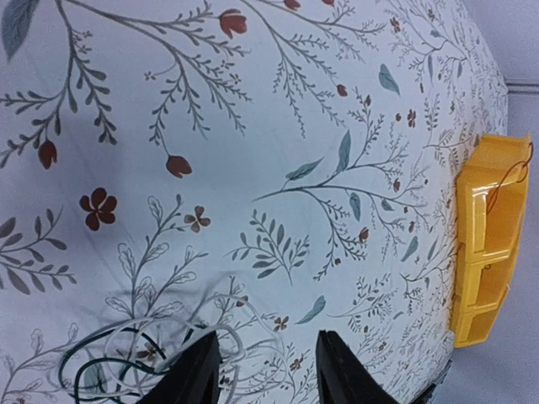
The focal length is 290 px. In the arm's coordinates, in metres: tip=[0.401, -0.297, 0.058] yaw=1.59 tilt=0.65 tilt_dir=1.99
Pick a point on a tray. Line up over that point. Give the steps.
Tray: pixel (488, 244)
Where the gripper would land: (205, 282)
Error right in the picture ≈ 0.362 m
Error up in the picture ≈ -0.055 m, after correcting for the viewing angle (in raw pixels, the point is above the landing spot)
Picture right, in the arm's axes = (cos(yaw), sin(yaw)) = (cos(1.59), sin(1.59)) = (-0.019, 1.000)
Picture up, in the arm's axes = (-sin(yaw), cos(yaw)) = (-1.000, -0.019)
Move = error right * picture right + error up * picture up = 0.362 * (-0.019, 1.000) + (-0.055) * (-1.000, -0.019) = (0.048, 0.363) m
Goal = tip + move = (0.401, -0.297) + (0.048, 0.363) = (0.449, 0.066) m
Length of the move = sqrt(0.048^2 + 0.363^2) = 0.366 m
Lined up before the move (within 0.02 m)? 0.366 >= 0.02, so no
